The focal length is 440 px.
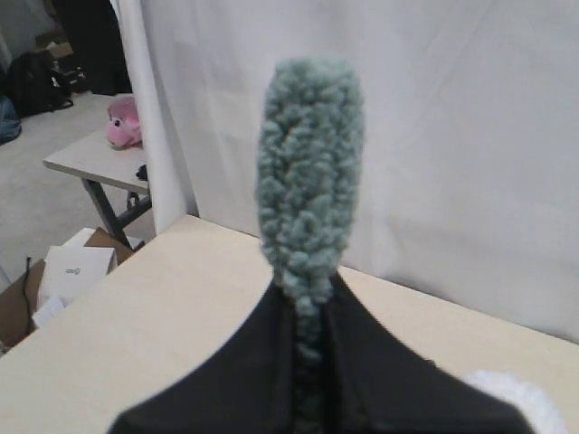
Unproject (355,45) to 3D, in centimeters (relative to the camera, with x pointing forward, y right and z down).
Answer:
(52.6, 7.8, -18.1)

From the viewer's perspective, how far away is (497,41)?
0.440 meters

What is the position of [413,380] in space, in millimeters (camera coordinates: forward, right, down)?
(64, 18, 26)

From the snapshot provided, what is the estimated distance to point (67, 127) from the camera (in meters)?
3.419

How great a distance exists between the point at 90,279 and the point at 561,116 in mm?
1187

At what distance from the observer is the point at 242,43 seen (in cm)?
61.3

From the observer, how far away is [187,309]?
716 mm

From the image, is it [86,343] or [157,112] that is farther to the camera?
[157,112]

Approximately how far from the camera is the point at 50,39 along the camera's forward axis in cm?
372.7

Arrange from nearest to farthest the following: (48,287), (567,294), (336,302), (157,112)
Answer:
(336,302), (567,294), (157,112), (48,287)

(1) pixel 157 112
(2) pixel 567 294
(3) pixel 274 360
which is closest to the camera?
(3) pixel 274 360

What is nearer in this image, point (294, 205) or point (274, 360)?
point (274, 360)

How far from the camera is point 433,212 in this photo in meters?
0.598

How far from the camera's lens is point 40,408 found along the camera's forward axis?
0.598 m

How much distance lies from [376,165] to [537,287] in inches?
10.04

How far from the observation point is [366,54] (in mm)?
525

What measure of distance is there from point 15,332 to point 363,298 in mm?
1007

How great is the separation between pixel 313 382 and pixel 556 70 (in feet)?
1.439

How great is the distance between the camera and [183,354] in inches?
25.35

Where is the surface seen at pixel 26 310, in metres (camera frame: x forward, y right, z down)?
(1.250, -0.728, 0.309)

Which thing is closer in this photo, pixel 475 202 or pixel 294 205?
pixel 294 205

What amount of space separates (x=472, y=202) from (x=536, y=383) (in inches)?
8.97

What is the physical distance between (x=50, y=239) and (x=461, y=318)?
6.987ft
